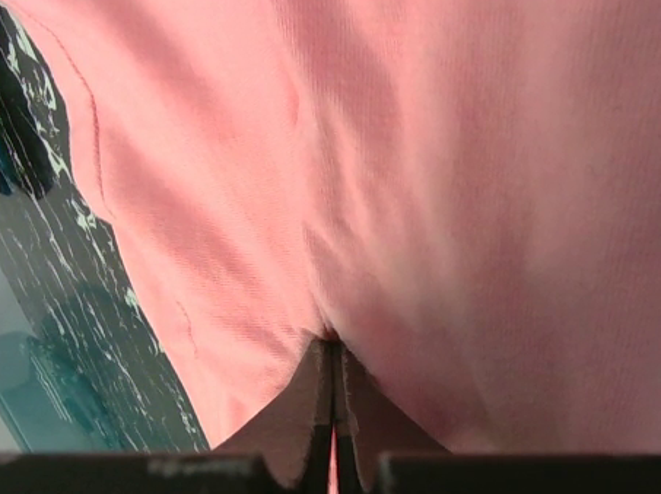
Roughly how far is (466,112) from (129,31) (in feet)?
0.324

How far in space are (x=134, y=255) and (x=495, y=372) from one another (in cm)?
15.5

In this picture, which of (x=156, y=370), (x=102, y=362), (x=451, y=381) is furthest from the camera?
(x=102, y=362)

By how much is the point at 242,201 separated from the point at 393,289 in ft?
0.153

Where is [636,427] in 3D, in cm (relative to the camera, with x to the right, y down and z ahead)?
(4.8, 2.8, 8.7)

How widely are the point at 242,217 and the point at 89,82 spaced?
0.281ft

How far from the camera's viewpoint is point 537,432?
0.099 metres

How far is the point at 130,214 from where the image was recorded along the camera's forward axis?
0.176m

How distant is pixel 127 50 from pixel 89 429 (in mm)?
639

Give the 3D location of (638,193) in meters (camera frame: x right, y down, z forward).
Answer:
(0.039, -0.007, 0.072)

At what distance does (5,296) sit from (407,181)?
832mm

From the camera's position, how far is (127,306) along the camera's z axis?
317mm

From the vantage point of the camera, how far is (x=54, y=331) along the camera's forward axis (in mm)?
603

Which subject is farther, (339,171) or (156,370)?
(156,370)

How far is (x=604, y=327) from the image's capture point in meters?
0.083

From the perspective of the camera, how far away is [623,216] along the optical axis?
0.074 metres

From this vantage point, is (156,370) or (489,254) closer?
(489,254)

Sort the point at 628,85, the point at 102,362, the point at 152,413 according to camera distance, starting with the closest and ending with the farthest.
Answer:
the point at 628,85
the point at 152,413
the point at 102,362

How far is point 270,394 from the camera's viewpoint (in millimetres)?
163

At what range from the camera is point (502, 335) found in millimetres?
94

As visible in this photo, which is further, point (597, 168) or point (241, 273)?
point (241, 273)

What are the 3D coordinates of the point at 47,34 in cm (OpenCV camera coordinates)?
(-9.6, -7.2, 19.8)

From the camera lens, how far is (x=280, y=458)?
73mm
